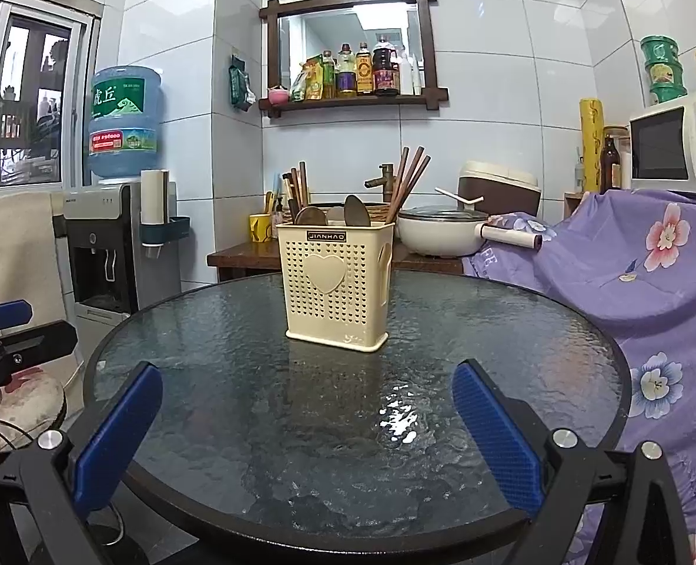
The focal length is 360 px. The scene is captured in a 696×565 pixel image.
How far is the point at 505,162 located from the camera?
129.9 cm

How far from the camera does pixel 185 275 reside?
1.238 m

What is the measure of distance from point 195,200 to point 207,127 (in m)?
0.262

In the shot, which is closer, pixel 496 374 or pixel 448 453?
pixel 448 453

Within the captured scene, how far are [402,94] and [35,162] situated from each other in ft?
4.644

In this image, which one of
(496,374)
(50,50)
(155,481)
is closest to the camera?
(155,481)

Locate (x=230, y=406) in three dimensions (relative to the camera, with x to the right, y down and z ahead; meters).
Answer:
(-0.113, 0.124, 0.329)

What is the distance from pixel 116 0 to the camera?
95.2 cm

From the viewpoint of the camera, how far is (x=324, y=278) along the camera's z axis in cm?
45.0

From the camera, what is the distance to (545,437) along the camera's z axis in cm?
7.6

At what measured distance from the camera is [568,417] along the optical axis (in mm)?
285

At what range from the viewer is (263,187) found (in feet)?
4.963

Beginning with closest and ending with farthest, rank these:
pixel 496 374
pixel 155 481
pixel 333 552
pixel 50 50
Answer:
1. pixel 333 552
2. pixel 155 481
3. pixel 496 374
4. pixel 50 50

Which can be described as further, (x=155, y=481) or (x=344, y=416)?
(x=344, y=416)

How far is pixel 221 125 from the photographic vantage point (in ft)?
3.731

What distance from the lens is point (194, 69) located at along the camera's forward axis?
1.035m

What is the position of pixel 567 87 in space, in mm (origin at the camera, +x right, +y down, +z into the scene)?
(952, -781, 1148)

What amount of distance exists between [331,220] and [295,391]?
0.234 metres

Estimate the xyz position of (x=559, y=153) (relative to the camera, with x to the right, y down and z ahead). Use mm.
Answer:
(886, -503, 1237)

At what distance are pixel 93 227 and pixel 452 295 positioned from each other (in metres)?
1.064

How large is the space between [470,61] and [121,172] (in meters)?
1.388

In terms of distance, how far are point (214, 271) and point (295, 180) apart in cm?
81.0

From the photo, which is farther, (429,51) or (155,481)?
(429,51)
